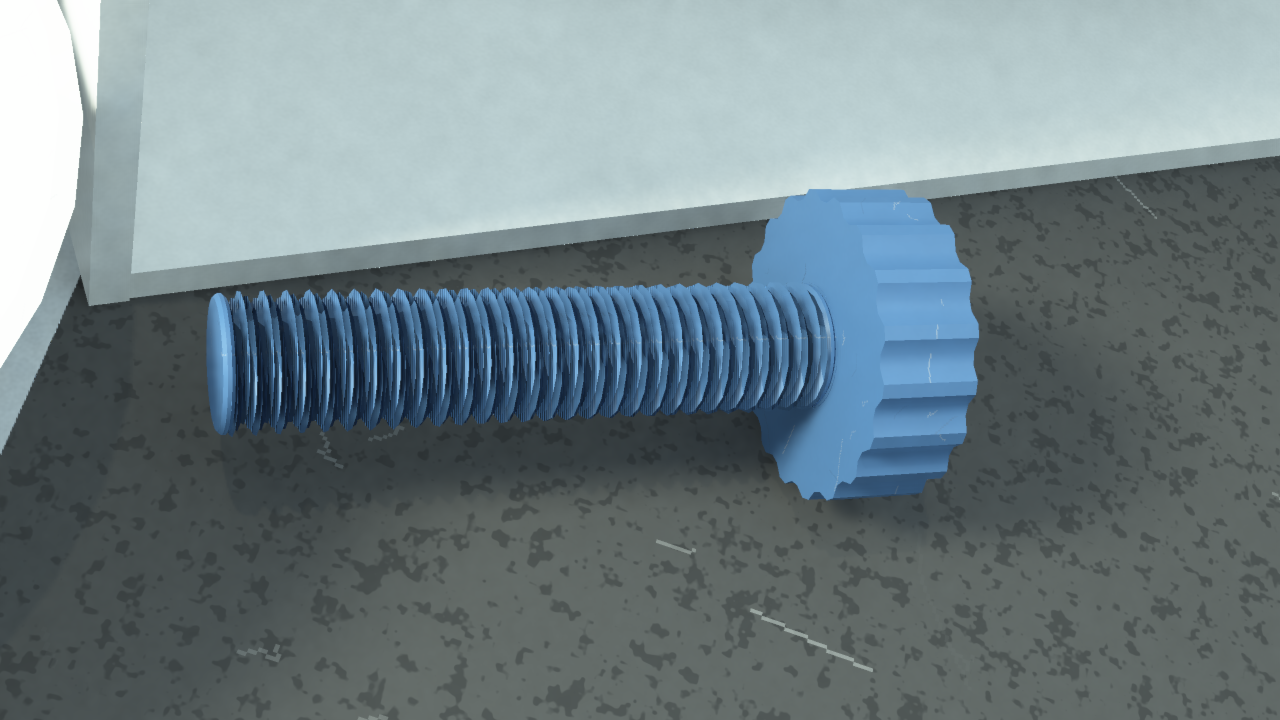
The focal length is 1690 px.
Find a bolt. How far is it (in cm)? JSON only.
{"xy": [795, 348], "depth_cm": 25.2}
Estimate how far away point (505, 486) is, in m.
0.259
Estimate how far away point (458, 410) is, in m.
0.237
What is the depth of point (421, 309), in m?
0.236
